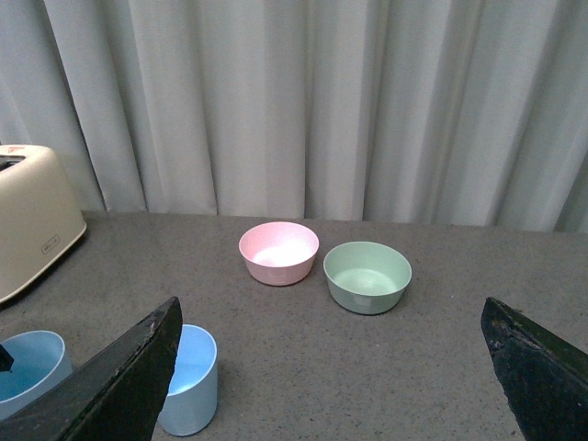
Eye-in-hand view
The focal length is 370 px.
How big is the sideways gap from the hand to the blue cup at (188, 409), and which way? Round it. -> Left by 0.10 m.
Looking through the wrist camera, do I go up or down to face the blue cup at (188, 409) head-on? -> Down.
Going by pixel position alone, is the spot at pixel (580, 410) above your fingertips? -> No.
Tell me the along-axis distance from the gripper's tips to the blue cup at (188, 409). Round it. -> 0.12 m.
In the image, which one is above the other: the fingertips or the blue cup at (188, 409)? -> The fingertips.
